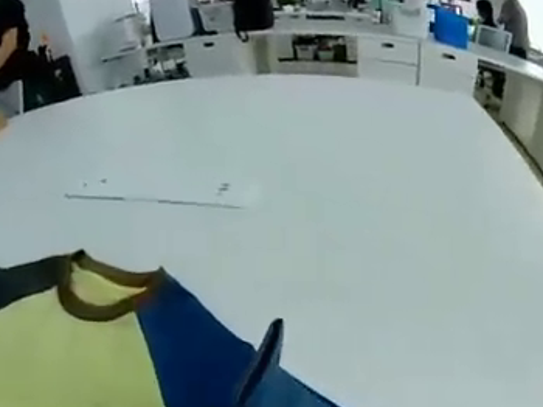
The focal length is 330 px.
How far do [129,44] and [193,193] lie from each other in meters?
2.421

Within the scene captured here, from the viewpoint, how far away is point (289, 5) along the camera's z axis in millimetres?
4388

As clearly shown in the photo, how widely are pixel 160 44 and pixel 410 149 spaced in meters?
2.255

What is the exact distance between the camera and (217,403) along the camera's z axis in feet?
0.630

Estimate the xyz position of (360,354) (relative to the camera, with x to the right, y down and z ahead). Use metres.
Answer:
(0.071, 0.110, 0.224)

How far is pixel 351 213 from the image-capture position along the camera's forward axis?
360 mm

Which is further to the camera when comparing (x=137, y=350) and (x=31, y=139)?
(x=31, y=139)

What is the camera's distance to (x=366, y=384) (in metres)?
0.204

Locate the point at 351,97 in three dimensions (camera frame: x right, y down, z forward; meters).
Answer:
(0.178, -0.235, 0.683)

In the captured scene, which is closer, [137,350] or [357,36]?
[137,350]

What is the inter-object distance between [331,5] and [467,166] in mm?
4970

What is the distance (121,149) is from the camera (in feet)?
1.801

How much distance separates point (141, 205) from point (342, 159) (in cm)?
27.9

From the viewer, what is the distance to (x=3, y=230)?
0.388 m

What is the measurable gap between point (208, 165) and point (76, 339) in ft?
0.987

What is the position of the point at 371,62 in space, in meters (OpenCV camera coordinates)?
(0.661, -0.916, 1.922)

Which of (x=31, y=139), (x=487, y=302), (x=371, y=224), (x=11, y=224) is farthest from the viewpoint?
(x=31, y=139)

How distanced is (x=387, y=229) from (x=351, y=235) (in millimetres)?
43

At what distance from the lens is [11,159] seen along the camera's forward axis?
63.8 cm

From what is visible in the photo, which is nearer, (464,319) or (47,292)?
(464,319)

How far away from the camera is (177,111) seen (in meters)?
0.682

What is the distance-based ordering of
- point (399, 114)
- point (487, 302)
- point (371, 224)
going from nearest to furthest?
point (487, 302) < point (371, 224) < point (399, 114)

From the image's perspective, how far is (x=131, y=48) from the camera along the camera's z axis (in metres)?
2.243
